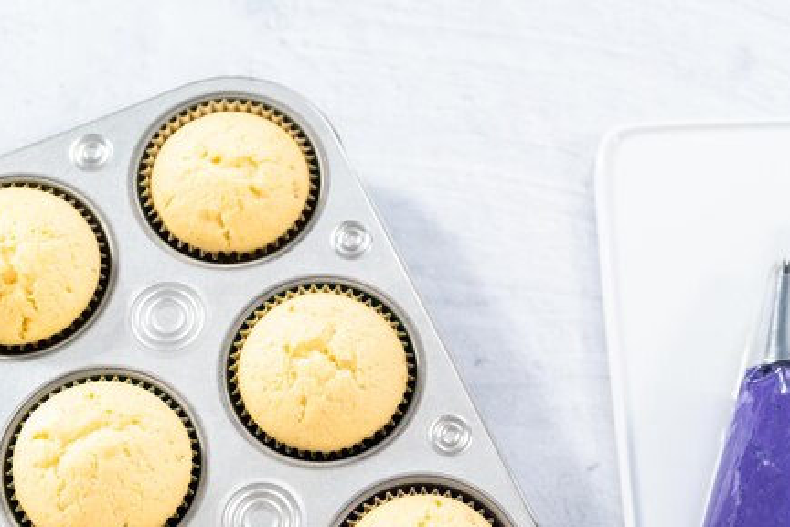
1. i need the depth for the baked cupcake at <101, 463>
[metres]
~0.577m
